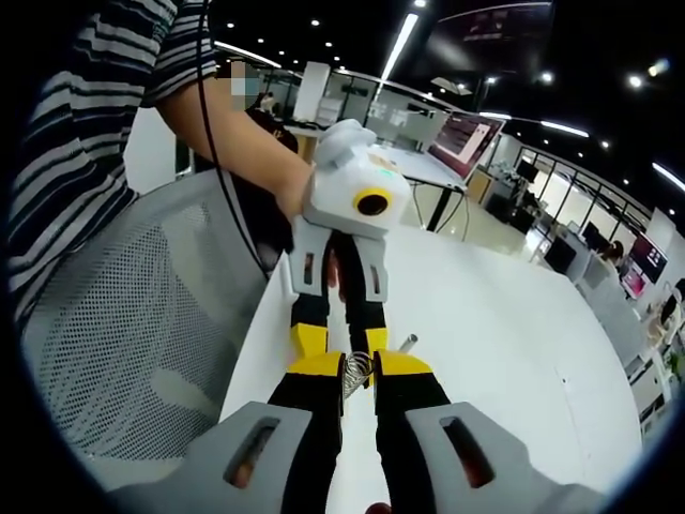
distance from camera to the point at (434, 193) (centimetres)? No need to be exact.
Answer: 386 centimetres
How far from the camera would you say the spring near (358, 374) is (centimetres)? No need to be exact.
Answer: 12 centimetres
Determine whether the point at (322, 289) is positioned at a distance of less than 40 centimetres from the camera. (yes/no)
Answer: yes
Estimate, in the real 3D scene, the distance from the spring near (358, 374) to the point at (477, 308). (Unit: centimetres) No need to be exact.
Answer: 38 centimetres
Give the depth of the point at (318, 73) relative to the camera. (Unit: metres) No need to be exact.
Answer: 4.39 metres
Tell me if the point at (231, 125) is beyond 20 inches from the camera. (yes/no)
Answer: no
